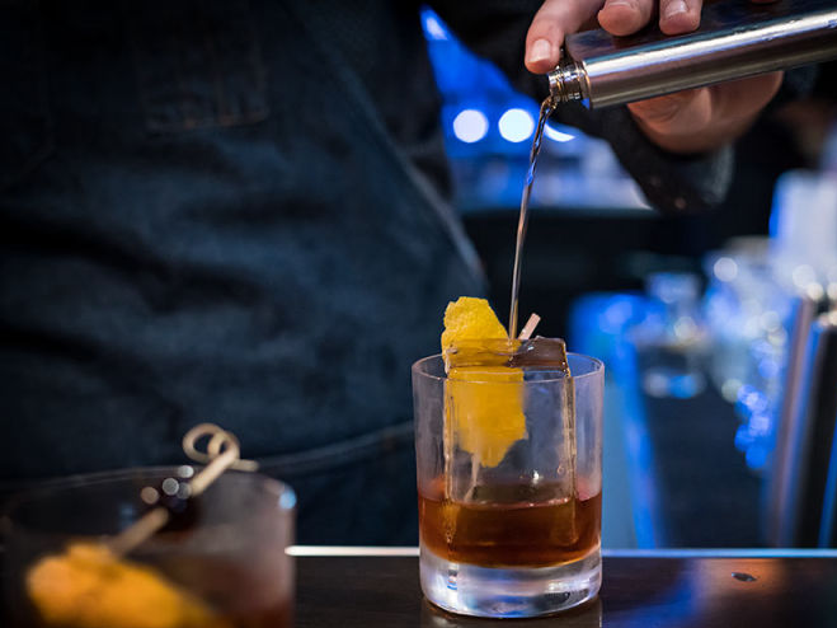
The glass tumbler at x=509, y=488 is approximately 2.8 inches in width.
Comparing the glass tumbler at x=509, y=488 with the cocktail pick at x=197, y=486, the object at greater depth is the glass tumbler.
